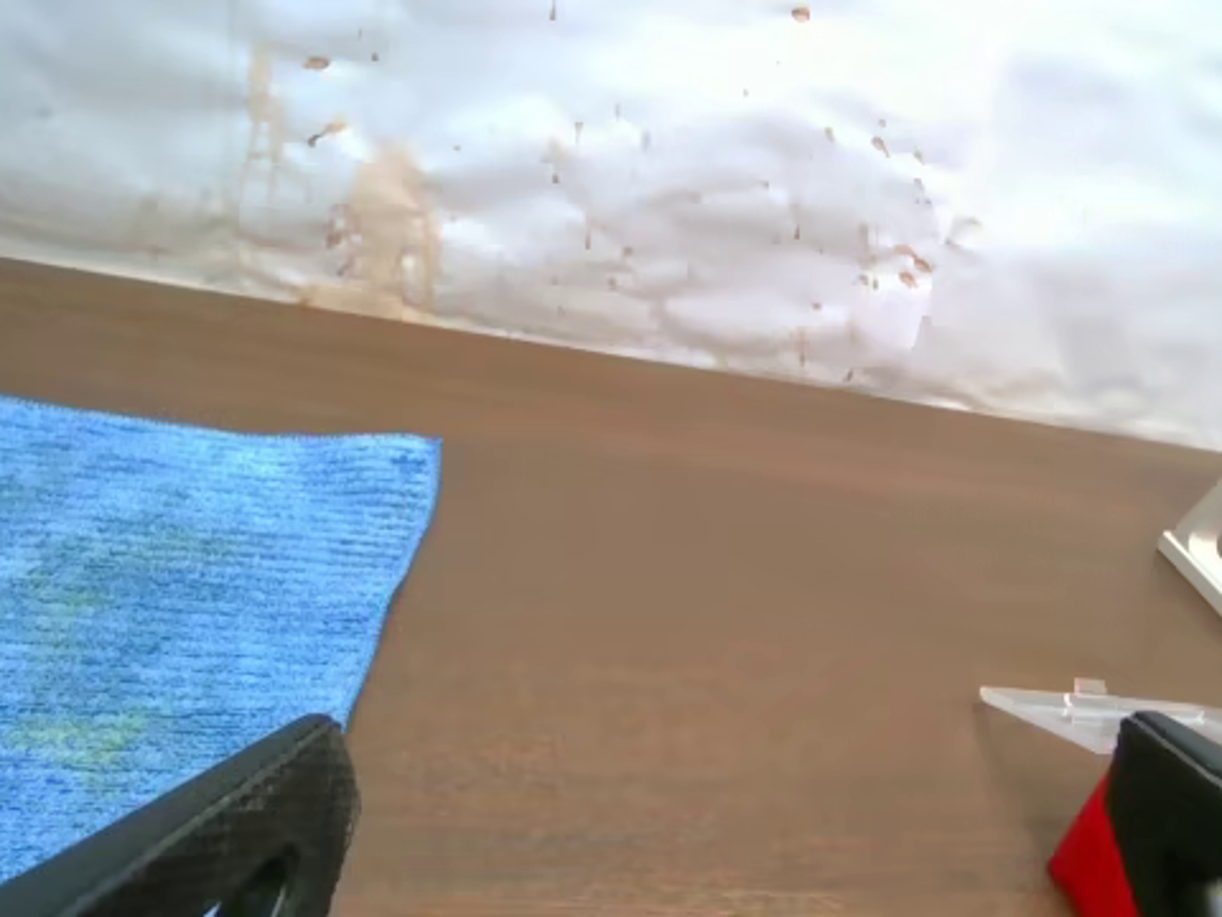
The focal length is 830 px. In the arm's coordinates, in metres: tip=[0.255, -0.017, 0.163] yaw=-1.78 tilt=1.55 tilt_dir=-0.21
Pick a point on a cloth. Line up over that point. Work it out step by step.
Cloth: at (159, 561)
Where the gripper would land: below the picture
Error right in the picture ≈ -0.205 m
Error up in the picture ≈ 0.191 m
Picture right, in the arm's axes = (cos(yaw), sin(yaw)) = (cos(-1.78), sin(-1.78)) = (-0.208, -0.978)
Picture up, in the arm's axes = (-sin(yaw), cos(yaw)) = (0.978, -0.208)
Move = error right × picture right + error up × picture up = -0.205 × (-0.208, -0.978) + 0.191 × (0.978, -0.208) = (0.229, 0.161) m
Goal = tip + move = (0.255, -0.017) + (0.229, 0.161) = (0.484, 0.144) m
Length of the move = √(0.229² + 0.161²) = 0.280 m
Already lined up (within 0.02 m)? 0.280 ≥ 0.02, so no
